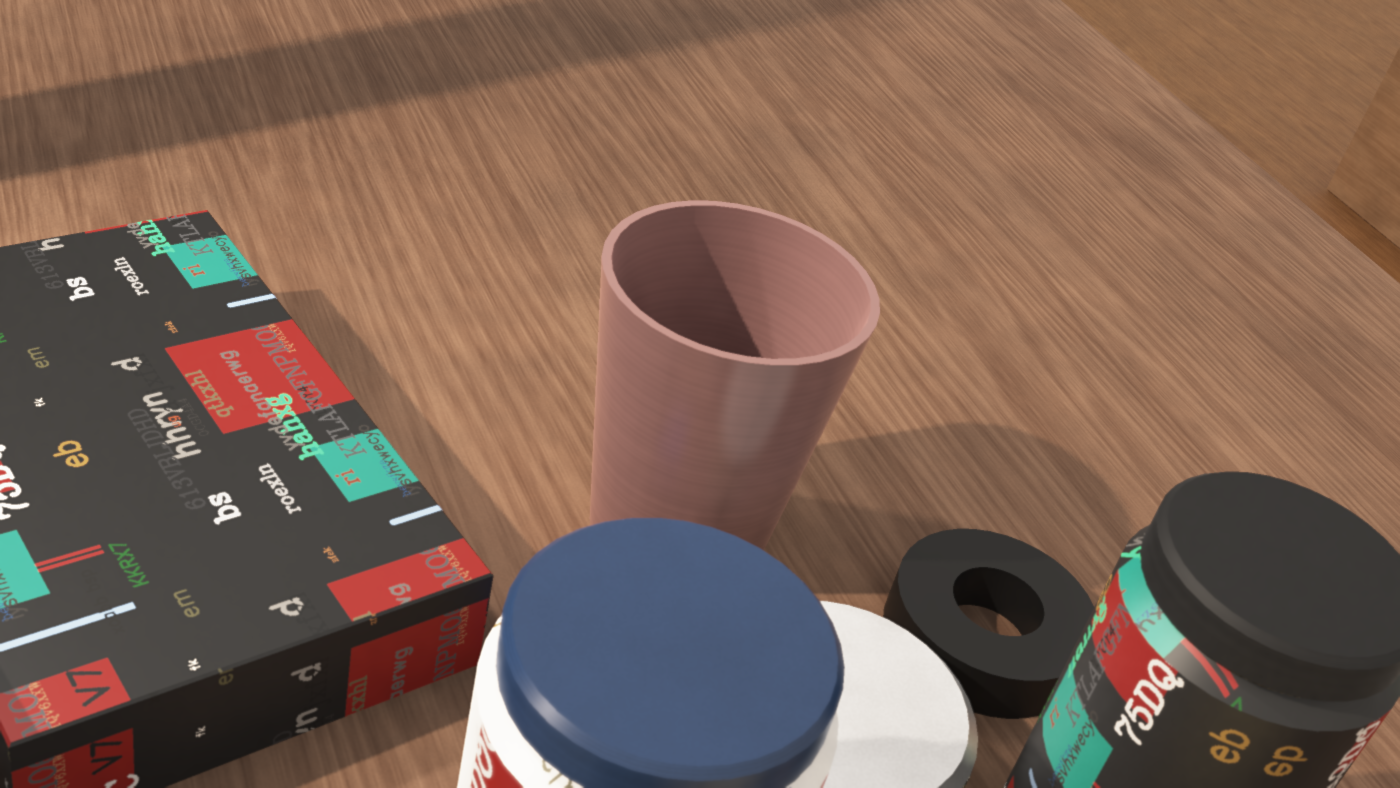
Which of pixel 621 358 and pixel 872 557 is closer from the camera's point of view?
pixel 621 358

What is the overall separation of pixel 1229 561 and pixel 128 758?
28.5cm

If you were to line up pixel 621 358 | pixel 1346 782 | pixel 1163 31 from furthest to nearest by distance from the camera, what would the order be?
pixel 1163 31, pixel 1346 782, pixel 621 358

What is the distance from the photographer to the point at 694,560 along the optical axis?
0.351 m

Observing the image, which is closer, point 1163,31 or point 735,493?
point 735,493

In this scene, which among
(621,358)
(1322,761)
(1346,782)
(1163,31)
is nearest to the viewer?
(1322,761)

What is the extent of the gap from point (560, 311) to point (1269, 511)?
328 millimetres

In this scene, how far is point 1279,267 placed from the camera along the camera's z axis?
79.5cm

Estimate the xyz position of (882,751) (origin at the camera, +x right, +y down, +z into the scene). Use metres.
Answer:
(0.052, 0.102, 0.442)

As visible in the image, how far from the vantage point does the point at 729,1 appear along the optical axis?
920 millimetres

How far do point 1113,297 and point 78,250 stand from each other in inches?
18.02

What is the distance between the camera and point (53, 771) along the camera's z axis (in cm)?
39.5

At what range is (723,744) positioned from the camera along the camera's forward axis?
31.1cm

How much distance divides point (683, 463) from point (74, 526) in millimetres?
178

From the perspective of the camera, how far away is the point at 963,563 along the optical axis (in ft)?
1.762

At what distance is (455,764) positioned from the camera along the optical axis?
0.452 m

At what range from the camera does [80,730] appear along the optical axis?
0.392m

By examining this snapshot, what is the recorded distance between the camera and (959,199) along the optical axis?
784mm

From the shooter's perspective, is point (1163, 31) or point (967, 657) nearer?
point (967, 657)

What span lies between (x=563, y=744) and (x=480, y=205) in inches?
16.41

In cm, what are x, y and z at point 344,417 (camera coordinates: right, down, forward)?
(-11.4, 0.8, 49.9)

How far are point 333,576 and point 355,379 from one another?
0.148 metres

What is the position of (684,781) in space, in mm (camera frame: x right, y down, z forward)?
(-3, 76, 305)
